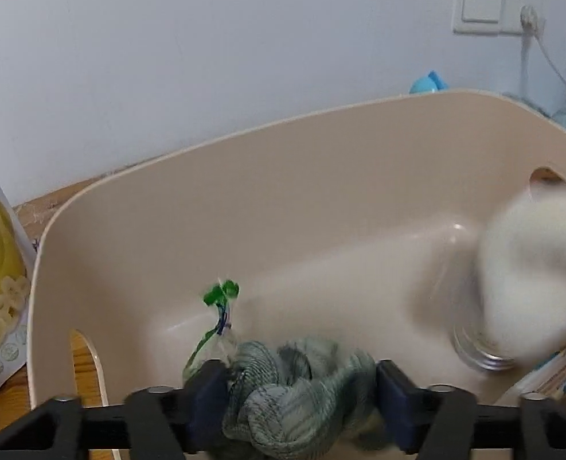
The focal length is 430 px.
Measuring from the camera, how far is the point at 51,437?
0.261ft

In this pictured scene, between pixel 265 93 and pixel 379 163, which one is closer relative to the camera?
pixel 379 163

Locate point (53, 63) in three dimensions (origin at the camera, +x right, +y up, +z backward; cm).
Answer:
(-22.6, 16.8, -35.6)

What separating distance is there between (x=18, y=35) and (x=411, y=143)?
1.208 feet

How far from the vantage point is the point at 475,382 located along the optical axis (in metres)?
0.227

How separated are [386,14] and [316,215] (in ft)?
1.036

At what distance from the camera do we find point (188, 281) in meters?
0.268

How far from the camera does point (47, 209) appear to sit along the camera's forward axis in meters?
0.408

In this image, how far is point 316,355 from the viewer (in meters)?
0.140

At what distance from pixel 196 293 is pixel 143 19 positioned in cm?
27.6

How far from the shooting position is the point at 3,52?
325 millimetres

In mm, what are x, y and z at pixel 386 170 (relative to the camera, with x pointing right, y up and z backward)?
(69, 41, -281)

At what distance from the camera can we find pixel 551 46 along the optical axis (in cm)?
55.9

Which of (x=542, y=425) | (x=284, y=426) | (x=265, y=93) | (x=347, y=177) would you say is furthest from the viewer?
(x=265, y=93)

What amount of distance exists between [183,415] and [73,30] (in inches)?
15.27

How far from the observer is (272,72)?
453 millimetres

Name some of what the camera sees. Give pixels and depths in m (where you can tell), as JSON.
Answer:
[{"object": "beige plastic basin", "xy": [303, 167], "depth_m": 0.256}, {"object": "glass jar", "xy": [481, 350]}, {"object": "white-blue packet", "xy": [555, 367], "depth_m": 0.172}, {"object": "white fluffy plush toy", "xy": [544, 270], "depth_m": 0.169}]

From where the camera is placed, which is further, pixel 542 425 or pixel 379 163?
pixel 379 163
